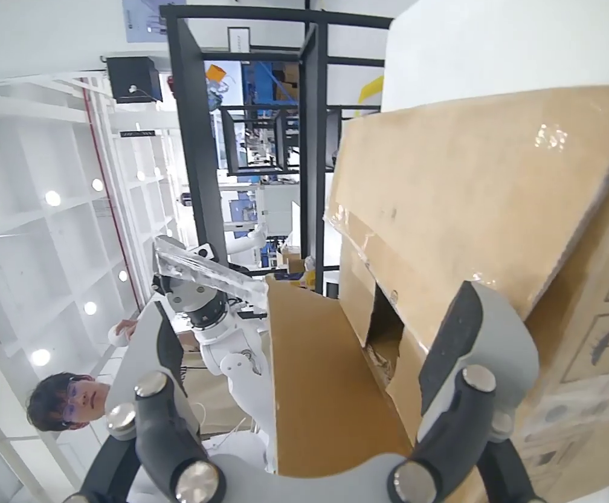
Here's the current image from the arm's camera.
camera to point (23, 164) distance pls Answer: 3722 mm
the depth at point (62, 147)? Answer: 4368 mm
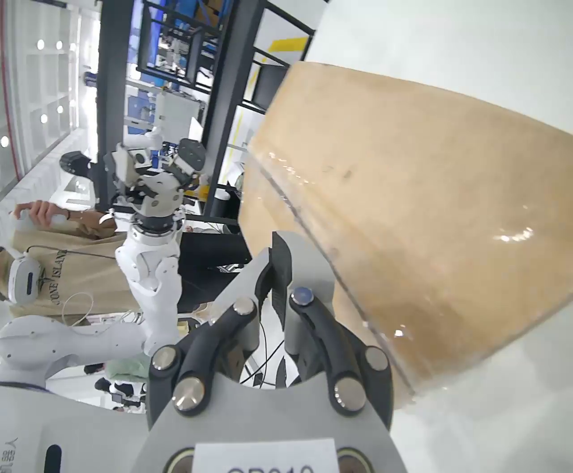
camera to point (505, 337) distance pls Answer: 77 mm
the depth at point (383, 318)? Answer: 116 mm
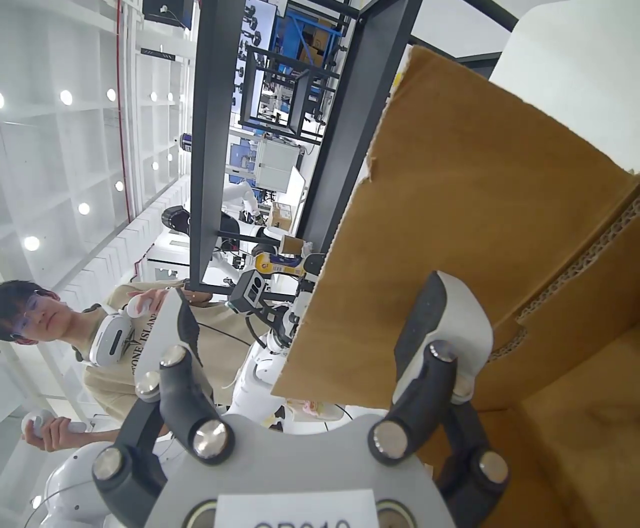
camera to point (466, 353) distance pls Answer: 76 mm
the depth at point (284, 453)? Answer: 57 mm
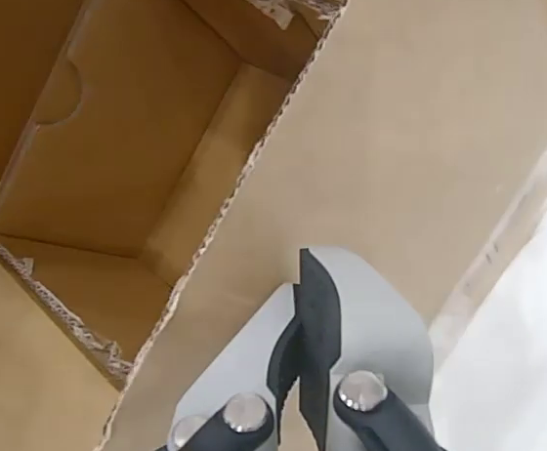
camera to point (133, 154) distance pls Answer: 416 mm
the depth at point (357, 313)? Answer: 88 mm
